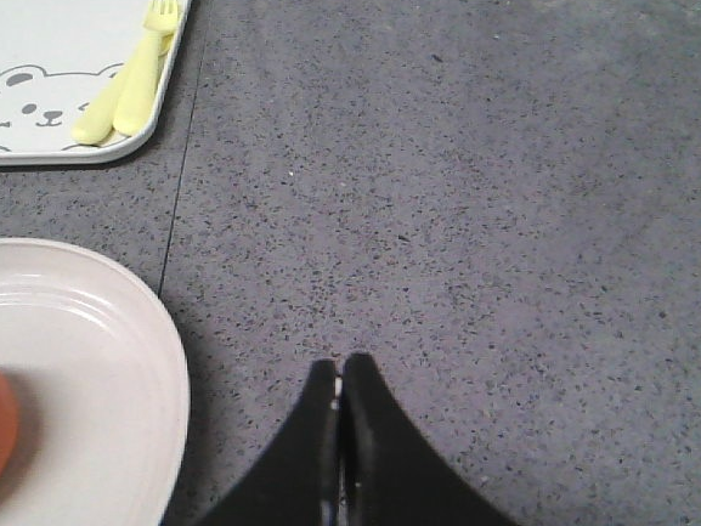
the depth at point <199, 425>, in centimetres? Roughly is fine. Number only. 25
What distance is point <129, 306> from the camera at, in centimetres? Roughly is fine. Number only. 27
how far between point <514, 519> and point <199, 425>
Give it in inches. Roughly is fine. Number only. 5
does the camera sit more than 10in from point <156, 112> yes
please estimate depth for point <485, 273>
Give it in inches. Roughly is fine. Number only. 12
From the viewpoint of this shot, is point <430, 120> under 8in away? no
